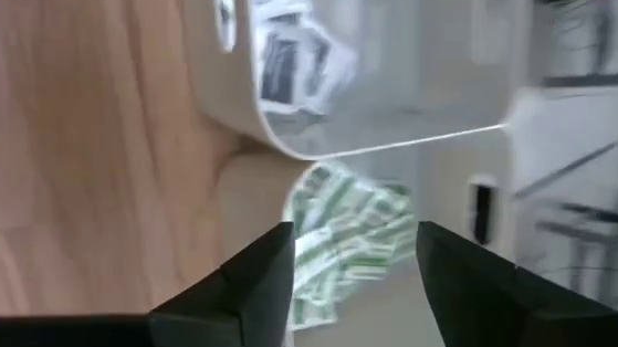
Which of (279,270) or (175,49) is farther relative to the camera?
(175,49)

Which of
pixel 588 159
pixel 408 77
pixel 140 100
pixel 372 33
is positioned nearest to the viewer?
pixel 140 100

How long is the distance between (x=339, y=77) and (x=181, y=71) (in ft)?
0.332

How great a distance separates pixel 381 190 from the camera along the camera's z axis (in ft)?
0.850

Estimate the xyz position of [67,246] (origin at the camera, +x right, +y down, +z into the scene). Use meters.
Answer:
(-0.105, 0.032, 0.160)

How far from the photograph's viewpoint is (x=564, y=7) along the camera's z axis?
208.8cm

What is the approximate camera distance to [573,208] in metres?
2.613

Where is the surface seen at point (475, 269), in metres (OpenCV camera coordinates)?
(0.034, 0.019, 0.071)

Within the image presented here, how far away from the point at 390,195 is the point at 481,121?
83 mm

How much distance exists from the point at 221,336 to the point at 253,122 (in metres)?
0.083

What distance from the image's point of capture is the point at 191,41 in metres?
0.171

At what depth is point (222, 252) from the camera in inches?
8.07

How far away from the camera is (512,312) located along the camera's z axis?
0.193ft

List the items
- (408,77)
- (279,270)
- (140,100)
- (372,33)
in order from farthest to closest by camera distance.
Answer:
(408,77), (372,33), (140,100), (279,270)

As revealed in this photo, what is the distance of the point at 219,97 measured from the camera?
151mm

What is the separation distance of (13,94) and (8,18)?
0.090 feet

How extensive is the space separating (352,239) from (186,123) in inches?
5.39

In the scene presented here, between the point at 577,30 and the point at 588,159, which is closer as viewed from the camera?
the point at 577,30

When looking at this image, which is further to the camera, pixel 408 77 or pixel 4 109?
pixel 408 77

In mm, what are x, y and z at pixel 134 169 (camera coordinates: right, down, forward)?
(-82, -2, 171)

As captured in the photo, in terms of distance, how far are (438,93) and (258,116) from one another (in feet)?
0.667

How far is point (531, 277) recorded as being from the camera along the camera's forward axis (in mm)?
67

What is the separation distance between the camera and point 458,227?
0.299 m
